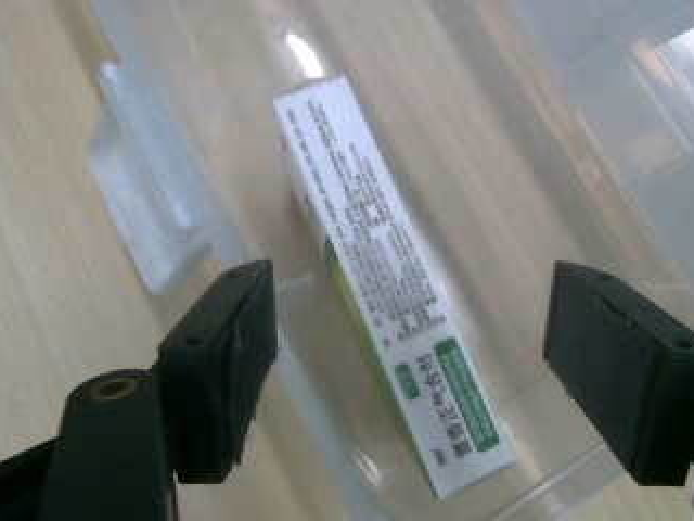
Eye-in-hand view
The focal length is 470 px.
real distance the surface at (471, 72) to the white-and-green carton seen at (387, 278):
17.9 cm.
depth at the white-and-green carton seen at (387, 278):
15.1 cm.
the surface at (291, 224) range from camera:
25.2 cm.
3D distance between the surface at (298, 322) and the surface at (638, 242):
19.8 cm.
